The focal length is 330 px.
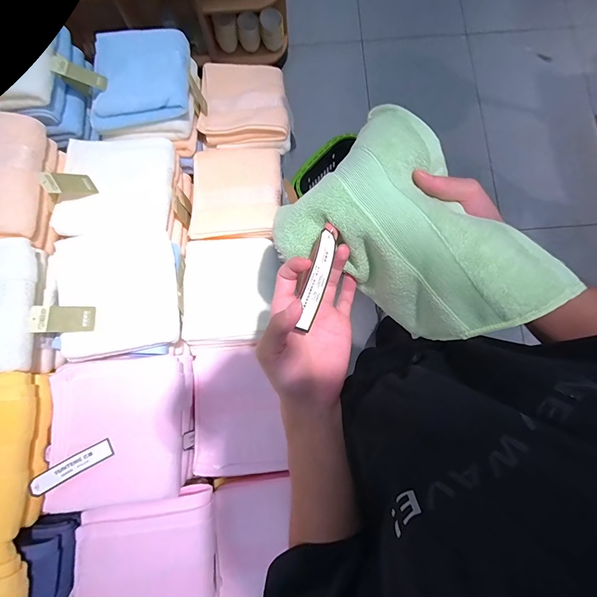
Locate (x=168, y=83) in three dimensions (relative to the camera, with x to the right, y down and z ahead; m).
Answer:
(-0.219, -0.362, 0.550)

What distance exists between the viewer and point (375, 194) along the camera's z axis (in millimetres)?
290

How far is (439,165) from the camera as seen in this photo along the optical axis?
31.7 cm

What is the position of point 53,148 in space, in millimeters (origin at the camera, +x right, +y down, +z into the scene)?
(-409, -251, 546)

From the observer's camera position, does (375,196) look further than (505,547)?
Yes

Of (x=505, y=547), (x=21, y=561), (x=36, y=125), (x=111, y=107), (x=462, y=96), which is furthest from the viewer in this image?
(x=462, y=96)

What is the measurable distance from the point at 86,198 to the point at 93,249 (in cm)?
9.2

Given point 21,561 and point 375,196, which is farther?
point 21,561

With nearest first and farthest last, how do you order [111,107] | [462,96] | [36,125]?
[36,125] → [111,107] → [462,96]

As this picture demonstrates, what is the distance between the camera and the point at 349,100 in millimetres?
1975

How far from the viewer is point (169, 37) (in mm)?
597

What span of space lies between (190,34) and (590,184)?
2.193 m

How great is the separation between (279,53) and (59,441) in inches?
79.62

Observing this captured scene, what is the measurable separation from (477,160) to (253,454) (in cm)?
187.9

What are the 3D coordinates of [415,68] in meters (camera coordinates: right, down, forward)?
(0.618, -1.212, 1.725)

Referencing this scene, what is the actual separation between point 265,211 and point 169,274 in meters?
0.205

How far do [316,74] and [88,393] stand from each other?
2141 mm

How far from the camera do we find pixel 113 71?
1.868ft

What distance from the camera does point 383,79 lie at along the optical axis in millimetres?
1816

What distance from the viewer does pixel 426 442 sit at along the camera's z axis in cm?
30.0

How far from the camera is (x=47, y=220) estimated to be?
0.515 meters

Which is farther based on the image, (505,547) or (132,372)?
(132,372)

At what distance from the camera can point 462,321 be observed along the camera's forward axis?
0.305 meters
